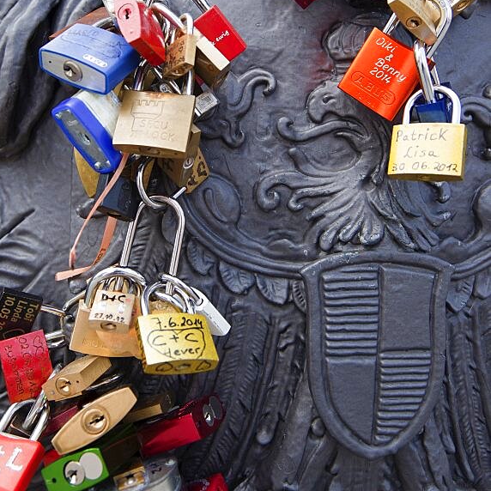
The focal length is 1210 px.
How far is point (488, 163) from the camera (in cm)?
70.2
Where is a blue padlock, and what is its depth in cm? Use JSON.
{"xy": [88, 57], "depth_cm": 62.6}
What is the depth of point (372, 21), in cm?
69.6
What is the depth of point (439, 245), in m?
0.69
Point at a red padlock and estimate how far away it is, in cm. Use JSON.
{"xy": [382, 72], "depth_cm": 66.5}
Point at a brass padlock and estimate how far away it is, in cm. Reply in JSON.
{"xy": [154, 120], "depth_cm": 61.9}
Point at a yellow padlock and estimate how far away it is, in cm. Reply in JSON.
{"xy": [429, 145], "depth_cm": 63.4}
